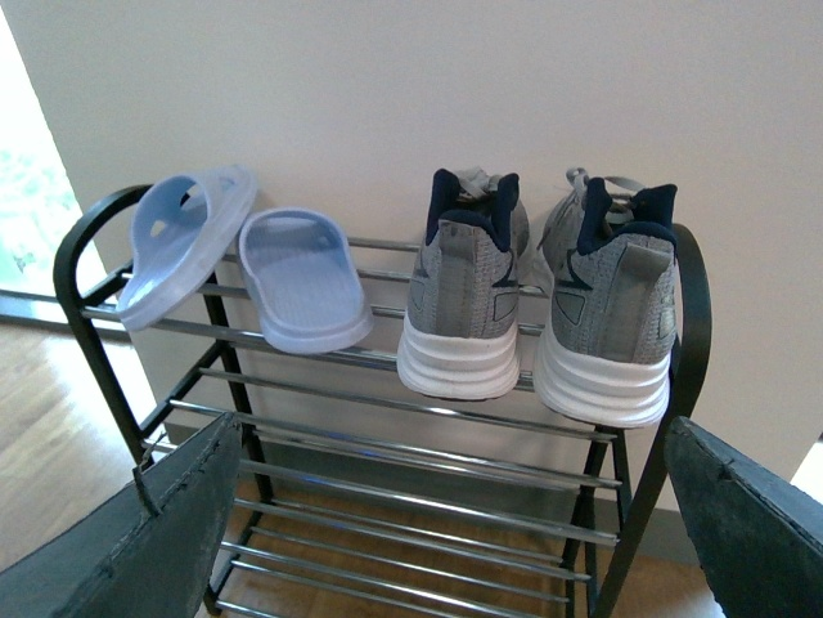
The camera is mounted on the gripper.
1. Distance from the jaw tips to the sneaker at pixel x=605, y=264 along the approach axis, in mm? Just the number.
176
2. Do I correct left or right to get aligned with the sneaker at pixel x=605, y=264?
right
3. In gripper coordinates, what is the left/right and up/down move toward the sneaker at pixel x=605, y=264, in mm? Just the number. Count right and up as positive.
95, -44
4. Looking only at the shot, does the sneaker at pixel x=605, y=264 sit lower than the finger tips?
no
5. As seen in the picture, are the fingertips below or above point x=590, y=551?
above
